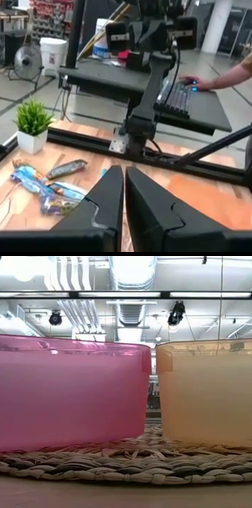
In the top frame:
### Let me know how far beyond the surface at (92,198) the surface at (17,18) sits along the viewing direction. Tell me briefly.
353.1 cm.

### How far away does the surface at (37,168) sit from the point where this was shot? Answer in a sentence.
The surface at (37,168) sits about 59.7 cm away.

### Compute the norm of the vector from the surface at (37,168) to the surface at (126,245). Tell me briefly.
Straight line: 28.1 cm.

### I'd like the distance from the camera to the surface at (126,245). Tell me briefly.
Looks like 45.5 cm.

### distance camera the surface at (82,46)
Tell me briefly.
Roughly 154.9 cm from the viewpoint.

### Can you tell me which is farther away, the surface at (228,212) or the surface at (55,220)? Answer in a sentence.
It would be the surface at (228,212).

